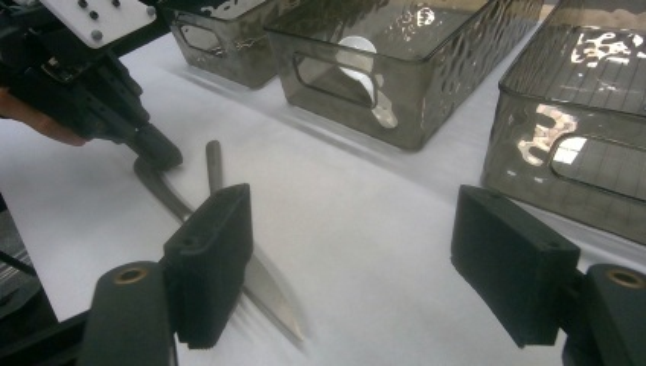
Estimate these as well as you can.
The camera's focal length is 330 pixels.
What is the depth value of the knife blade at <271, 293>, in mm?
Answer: 198 millimeters
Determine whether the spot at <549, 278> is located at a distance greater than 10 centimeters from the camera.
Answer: no
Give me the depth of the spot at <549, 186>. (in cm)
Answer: 19 centimeters
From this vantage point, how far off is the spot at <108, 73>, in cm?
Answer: 25 centimeters
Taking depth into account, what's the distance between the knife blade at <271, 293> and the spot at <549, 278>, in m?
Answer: 0.16 meters
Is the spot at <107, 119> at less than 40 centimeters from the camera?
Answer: yes
